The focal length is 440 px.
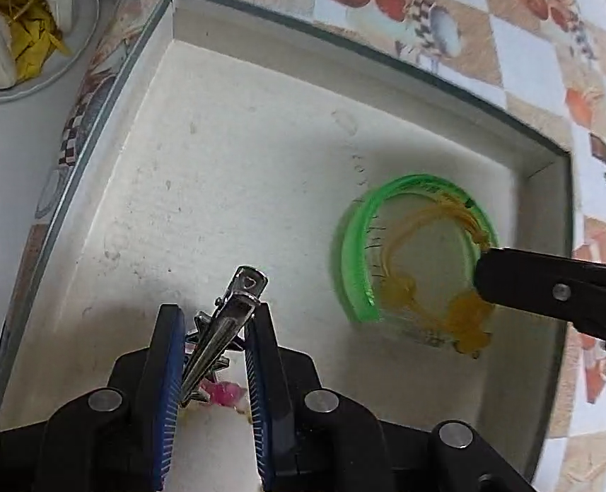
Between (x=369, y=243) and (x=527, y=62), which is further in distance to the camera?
(x=527, y=62)

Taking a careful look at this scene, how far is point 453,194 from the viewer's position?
0.641ft

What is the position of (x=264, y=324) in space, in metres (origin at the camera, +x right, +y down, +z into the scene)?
(-0.010, 0.021, 0.116)

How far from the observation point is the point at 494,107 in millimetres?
188

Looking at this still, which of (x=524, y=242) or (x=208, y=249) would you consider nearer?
(x=208, y=249)

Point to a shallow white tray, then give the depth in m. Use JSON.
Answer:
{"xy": [360, 44], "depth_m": 0.173}

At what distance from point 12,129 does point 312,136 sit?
76.2 cm

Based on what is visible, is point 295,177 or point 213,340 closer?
point 213,340

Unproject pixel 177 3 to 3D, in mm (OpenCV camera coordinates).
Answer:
(-50, -103, 159)

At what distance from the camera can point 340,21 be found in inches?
8.51

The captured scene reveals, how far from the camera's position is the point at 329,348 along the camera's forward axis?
174 millimetres

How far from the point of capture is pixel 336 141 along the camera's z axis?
194 millimetres

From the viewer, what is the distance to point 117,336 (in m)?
0.15

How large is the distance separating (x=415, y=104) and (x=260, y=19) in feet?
0.27

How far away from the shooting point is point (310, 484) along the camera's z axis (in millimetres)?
73

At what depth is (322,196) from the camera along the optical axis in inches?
7.32

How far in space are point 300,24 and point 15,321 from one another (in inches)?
6.25

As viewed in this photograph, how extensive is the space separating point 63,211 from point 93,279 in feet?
0.12
